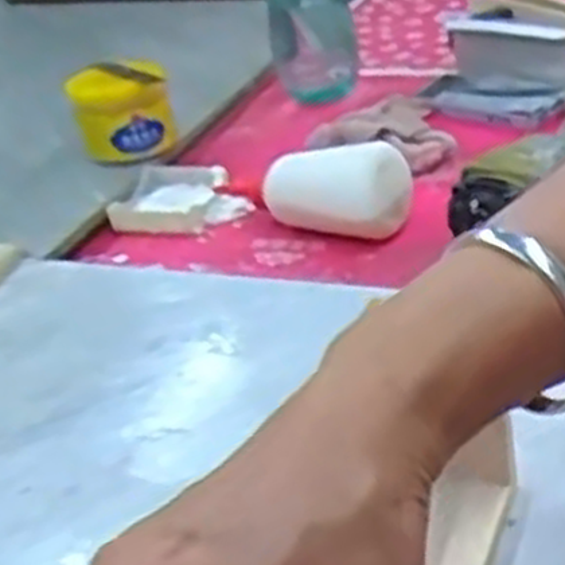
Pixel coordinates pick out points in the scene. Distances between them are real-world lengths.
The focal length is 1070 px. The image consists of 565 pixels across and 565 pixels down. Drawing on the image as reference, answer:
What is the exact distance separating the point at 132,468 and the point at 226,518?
28.9 cm

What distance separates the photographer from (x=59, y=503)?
528 mm

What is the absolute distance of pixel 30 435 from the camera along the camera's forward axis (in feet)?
1.901

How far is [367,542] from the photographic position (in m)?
0.261

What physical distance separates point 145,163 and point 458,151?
0.251 meters

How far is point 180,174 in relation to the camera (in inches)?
34.39

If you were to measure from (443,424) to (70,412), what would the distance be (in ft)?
1.127

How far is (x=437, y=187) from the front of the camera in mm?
785

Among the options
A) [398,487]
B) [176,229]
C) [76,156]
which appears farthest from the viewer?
[76,156]

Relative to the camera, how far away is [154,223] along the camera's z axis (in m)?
0.817

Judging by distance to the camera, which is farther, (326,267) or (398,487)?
(326,267)

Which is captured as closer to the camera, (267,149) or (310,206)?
(310,206)

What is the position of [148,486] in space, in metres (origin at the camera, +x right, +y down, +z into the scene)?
(-0.067, 0.102, 0.534)

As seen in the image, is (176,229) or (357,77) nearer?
(176,229)

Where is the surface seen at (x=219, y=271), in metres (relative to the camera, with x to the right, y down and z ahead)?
(-0.043, -0.008, 0.739)

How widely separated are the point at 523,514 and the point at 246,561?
0.238 metres

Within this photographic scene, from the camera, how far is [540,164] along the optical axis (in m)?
0.658

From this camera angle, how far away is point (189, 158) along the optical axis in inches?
35.40

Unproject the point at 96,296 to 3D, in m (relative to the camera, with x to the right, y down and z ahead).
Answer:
(-0.120, 0.010, 0.704)

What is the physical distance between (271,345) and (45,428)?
0.432ft

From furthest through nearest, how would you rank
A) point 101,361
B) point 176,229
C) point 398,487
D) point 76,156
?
point 76,156 → point 176,229 → point 101,361 → point 398,487

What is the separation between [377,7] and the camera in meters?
1.181

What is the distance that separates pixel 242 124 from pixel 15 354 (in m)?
0.379
